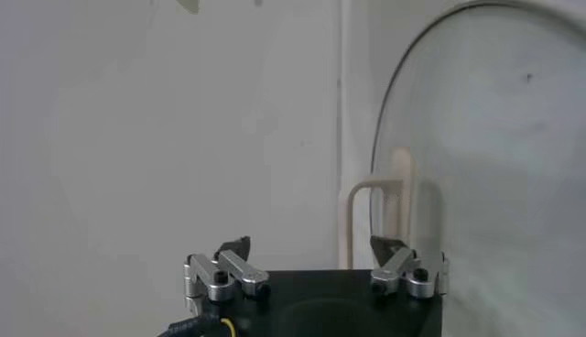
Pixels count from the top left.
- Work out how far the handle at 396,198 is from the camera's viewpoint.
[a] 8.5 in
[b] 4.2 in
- a
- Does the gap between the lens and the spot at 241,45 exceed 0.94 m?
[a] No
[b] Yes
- a
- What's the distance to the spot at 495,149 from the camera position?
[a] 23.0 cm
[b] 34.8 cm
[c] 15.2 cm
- c
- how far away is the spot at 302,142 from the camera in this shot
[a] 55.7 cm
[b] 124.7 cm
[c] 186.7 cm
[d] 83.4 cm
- a
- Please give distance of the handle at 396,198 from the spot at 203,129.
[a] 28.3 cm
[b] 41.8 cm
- b
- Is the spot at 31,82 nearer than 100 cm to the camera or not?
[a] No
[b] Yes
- b
